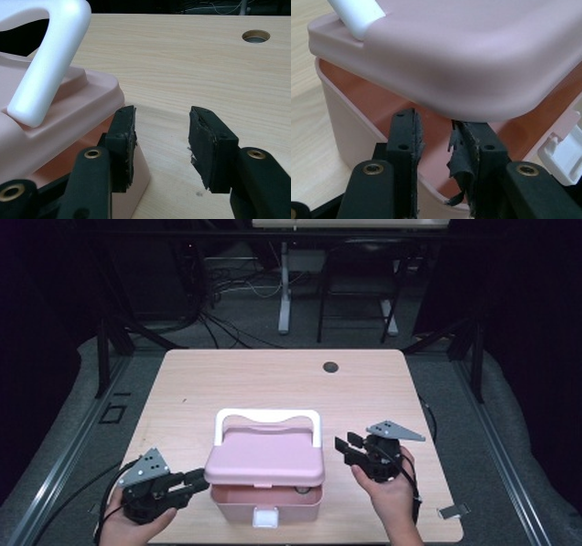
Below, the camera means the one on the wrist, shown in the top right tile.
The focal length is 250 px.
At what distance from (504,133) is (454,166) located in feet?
0.844

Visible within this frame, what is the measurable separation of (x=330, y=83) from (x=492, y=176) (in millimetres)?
131

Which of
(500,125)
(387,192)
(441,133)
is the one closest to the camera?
(387,192)

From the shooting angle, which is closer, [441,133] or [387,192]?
[387,192]

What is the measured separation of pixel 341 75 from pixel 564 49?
172 mm

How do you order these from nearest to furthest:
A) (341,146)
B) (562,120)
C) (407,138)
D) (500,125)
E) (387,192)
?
(387,192) < (407,138) < (562,120) < (341,146) < (500,125)

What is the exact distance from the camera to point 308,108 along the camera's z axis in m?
0.297

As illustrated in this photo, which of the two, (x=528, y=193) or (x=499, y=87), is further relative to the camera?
(x=499, y=87)

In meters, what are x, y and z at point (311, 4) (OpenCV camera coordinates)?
(-0.222, -0.187, 0.437)

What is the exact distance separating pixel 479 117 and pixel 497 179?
0.92 inches

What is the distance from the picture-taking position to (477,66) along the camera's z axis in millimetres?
84

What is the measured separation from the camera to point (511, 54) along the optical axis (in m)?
0.085

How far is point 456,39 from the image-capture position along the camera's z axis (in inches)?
3.40

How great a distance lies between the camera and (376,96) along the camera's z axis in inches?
11.10

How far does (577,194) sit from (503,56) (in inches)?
14.91

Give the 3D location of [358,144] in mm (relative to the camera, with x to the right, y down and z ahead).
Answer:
(-62, 28, 195)

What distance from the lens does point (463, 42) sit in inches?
3.36

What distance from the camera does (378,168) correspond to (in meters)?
0.071

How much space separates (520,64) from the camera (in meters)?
0.087

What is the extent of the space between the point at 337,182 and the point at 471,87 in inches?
8.38

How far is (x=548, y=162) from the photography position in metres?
0.183

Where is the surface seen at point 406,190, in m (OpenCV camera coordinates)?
(-0.010, 0.025, 0.078)

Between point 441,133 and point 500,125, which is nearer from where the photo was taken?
point 441,133
